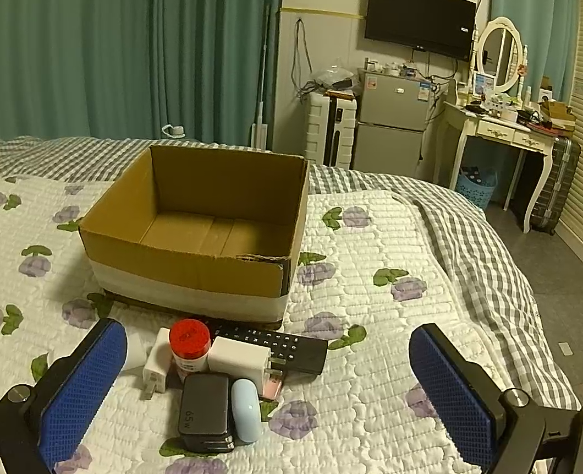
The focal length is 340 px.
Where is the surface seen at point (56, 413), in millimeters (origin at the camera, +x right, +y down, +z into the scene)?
(-55, 43, 59)

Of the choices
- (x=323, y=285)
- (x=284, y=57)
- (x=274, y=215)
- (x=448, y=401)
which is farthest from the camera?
(x=284, y=57)

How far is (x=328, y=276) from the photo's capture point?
1.371ft

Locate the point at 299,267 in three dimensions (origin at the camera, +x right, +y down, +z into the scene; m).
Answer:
(0.010, 0.039, 0.439)

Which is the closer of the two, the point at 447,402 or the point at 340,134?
the point at 447,402

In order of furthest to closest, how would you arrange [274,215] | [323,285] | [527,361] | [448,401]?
[274,215] → [323,285] → [527,361] → [448,401]

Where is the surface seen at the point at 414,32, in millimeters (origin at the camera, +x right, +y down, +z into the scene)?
(810, -1293, 1785)

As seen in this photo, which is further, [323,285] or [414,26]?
[414,26]

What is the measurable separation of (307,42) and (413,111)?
0.834 meters

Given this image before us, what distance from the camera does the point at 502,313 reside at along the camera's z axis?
369 millimetres

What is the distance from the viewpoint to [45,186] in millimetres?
498

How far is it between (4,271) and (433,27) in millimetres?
2374

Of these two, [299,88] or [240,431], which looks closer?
[240,431]

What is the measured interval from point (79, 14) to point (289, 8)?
1.317 metres

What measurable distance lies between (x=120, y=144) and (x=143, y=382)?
58.4cm

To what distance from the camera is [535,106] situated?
1770 millimetres

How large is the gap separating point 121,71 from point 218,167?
6.159 ft

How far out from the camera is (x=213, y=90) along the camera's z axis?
7.269 ft

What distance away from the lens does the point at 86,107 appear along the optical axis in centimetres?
148.4

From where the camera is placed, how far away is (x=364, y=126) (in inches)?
72.32

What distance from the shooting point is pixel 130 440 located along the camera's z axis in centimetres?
22.8

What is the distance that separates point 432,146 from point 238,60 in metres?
1.468

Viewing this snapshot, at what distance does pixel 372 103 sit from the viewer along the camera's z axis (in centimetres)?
176.5
